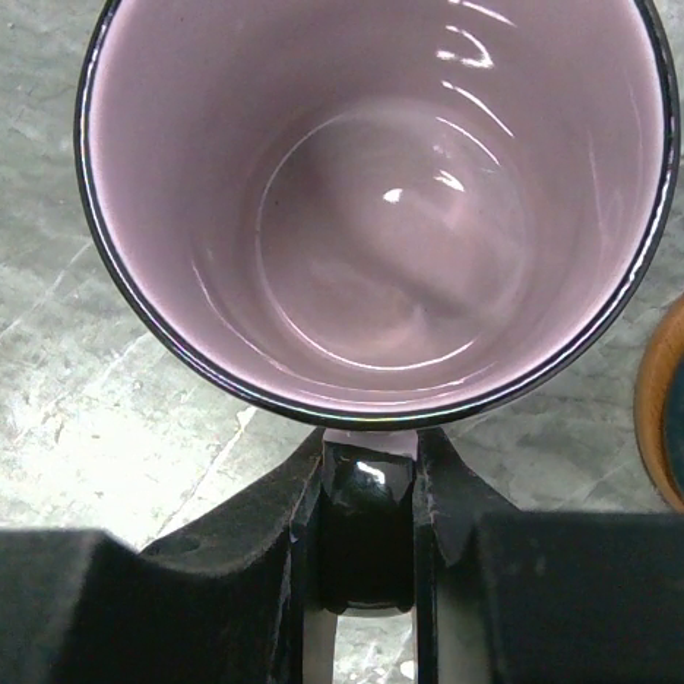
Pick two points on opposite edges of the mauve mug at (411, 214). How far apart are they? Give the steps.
Actual span: about 8.5 cm
Edges: (88, 214), (665, 214)
Span in the image = 665 - 88 = 577 px
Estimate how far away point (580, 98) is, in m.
0.115
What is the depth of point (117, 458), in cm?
18.5
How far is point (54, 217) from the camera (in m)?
0.182
